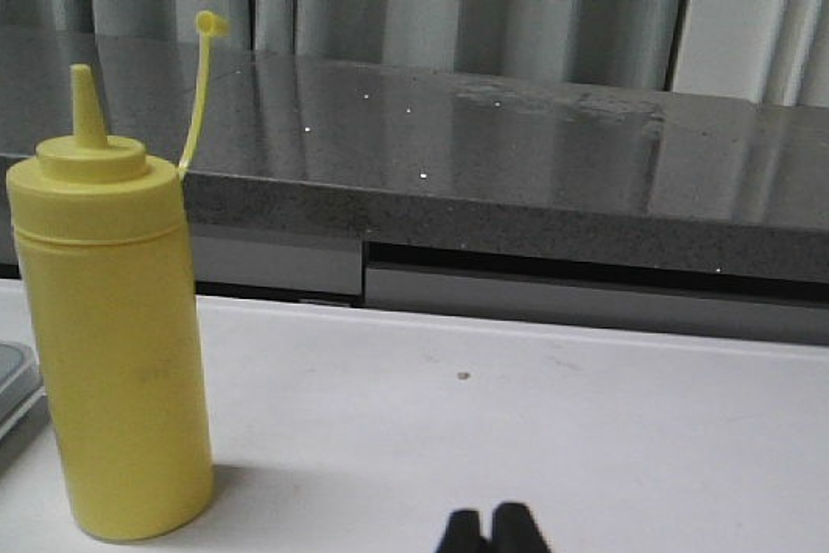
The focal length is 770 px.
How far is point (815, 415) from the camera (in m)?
0.51
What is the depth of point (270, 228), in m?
0.55
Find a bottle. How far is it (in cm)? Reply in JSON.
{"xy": [98, 221], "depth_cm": 28.3}
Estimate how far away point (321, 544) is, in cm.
35.9
